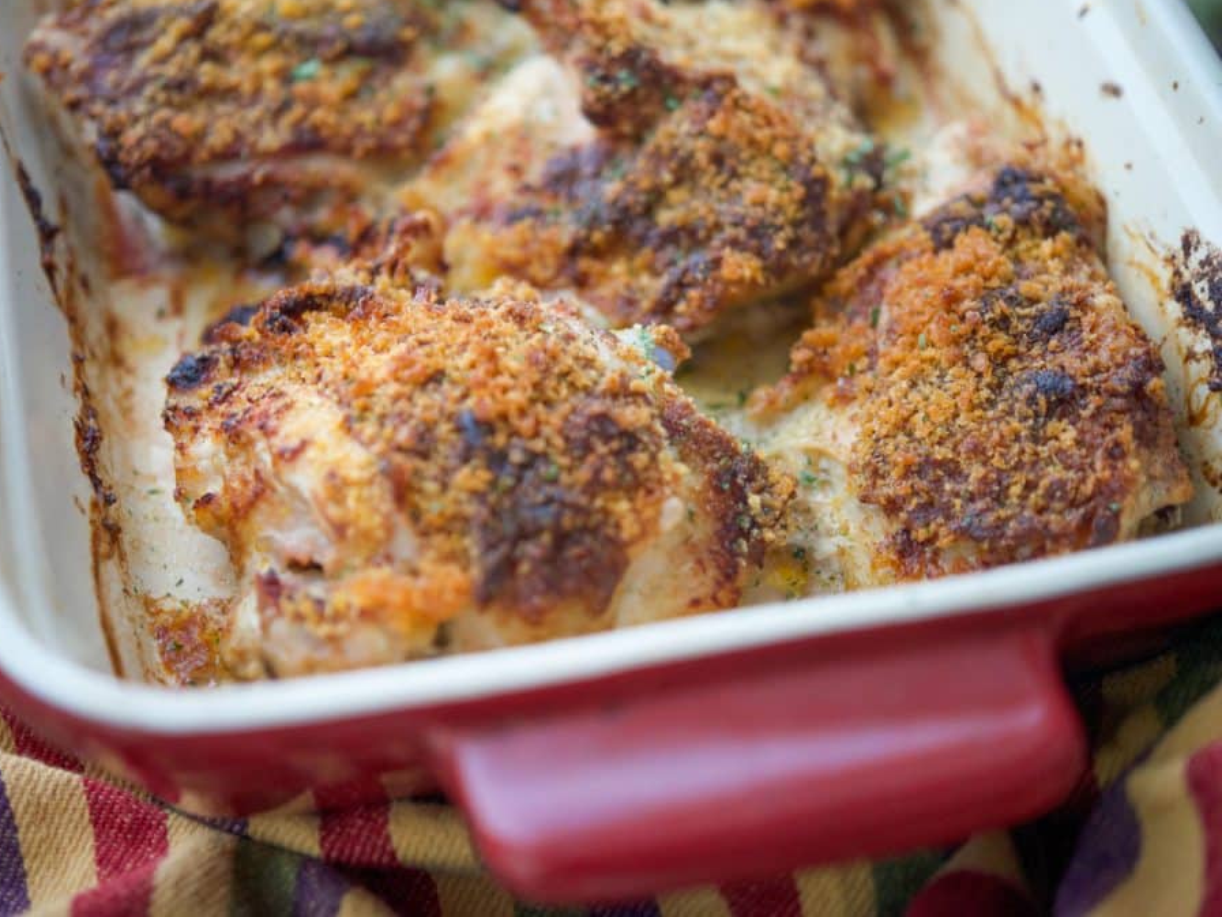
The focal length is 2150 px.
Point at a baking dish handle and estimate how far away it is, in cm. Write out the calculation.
Position in the image: (773, 767)
Edges: (472, 818), (1074, 711)
Size in pixels = √((1074 − 472)² + (818 − 711)²) = 611 px
Physical size ≈ 9.5 cm
Depth = focal length × physical size / size in pixels = 2150 × 9.5 / 611 = 33.4 cm
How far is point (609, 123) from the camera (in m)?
0.473
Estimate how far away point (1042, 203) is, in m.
0.447
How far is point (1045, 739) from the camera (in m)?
0.338
